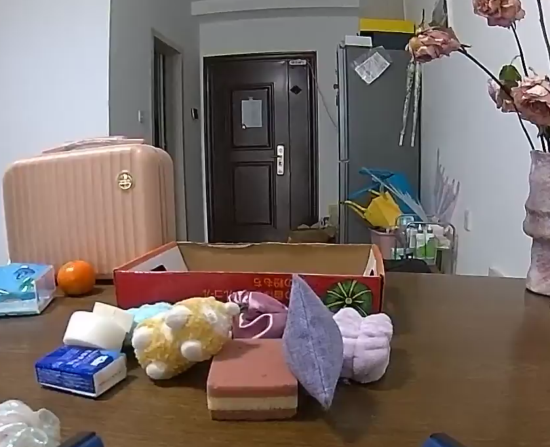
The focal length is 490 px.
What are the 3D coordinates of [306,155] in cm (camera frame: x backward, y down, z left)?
(-510.0, -72.4, -32.7)

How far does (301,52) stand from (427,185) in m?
2.57

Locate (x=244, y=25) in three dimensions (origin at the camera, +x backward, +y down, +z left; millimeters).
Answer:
(-4925, -2141, 312)

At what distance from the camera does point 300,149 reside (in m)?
5.10

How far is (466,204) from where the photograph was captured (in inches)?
82.16

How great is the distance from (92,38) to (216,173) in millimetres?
2468

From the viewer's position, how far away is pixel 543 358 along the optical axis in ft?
1.53

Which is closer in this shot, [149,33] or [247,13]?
[149,33]

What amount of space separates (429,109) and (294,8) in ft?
8.05

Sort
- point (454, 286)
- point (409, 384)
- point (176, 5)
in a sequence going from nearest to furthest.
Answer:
point (409, 384)
point (454, 286)
point (176, 5)

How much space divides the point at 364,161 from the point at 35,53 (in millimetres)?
2392

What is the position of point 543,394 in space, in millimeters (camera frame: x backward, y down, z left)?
(-387, 148, -254)

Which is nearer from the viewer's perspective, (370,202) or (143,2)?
(370,202)

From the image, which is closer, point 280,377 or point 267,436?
point 267,436

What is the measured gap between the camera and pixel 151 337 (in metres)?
0.42

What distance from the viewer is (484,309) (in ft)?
2.12

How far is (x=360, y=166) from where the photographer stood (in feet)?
10.87

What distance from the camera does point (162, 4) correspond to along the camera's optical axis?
3.86 m

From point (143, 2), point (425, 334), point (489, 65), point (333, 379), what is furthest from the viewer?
point (143, 2)

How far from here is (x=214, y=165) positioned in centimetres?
520.7

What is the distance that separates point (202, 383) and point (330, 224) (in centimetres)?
458.6

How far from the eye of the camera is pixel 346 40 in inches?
126.96

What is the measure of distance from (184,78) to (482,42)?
331.7cm
